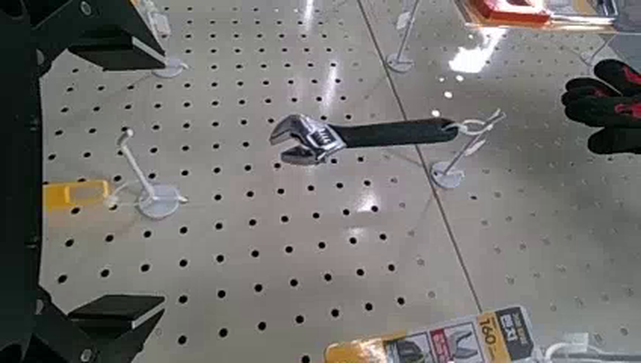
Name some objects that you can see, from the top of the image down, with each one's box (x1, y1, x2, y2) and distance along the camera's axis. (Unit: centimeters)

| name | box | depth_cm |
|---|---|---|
| white pegboard hook | [386, 0, 422, 73] | 42.6 |
| white pegboard hook | [153, 56, 189, 79] | 36.9 |
| black red glove | [562, 59, 641, 154] | 29.6 |
| white pegboard hook | [429, 109, 506, 189] | 34.4 |
| black adjustable wrench | [271, 115, 458, 165] | 23.3 |
| white pegboard hook | [109, 129, 187, 219] | 28.4 |

